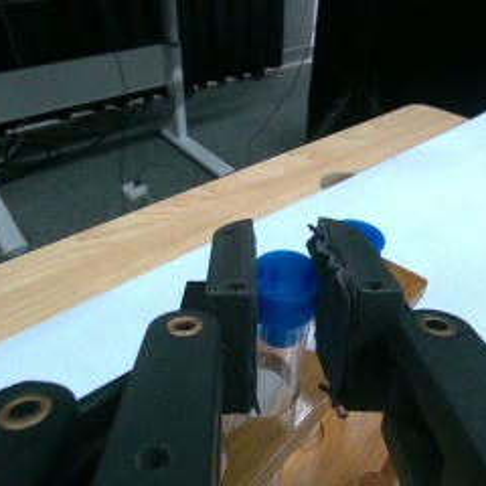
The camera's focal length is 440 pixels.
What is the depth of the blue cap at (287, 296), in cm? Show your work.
Physical size: about 1.9 cm
Edge pixels: (287, 252), (287, 345)
Size in pixels = 345 - 252 = 93 px
Distance from the camera = focal length * physical size / size in pixels = 440 * 1.9 / 93 = 9.0 cm
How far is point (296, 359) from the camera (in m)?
0.096
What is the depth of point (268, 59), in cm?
242.3
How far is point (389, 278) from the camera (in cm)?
7.5
